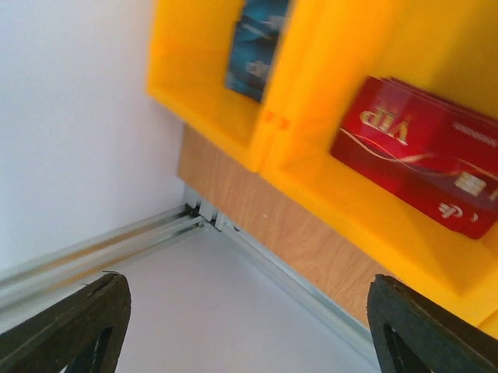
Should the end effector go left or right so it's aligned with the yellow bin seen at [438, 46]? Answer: Right, I think.
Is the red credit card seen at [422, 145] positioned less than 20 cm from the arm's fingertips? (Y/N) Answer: Y
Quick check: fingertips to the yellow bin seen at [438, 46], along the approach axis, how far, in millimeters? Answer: 114 mm more.
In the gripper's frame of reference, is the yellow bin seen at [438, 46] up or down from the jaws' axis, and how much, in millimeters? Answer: It's 68 mm up in the gripper's frame.
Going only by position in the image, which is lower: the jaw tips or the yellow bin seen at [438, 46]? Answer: The jaw tips are lower in the image.
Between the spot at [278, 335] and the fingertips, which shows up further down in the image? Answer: In the image, the spot at [278, 335] appears further down.
